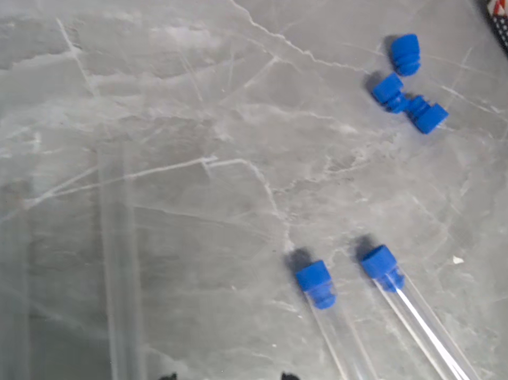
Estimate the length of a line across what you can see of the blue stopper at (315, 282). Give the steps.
Physical size ≈ 2.1 cm
Opposite edges: (307, 266), (328, 307)
Size in pixels = √((328 - 307)² + (307 - 266)²) = 46 px
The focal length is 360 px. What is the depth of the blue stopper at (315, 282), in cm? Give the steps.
Depth = focal length × physical size / size in pixels = 360 × 2.1 / 46 = 16.4 cm
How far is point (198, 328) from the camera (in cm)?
17.4
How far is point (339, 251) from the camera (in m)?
0.192
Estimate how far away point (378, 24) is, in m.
0.234
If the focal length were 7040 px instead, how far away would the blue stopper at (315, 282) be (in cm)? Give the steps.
Depth = focal length × physical size / size in pixels = 7040 × 2.1 / 46 = 321.4 cm
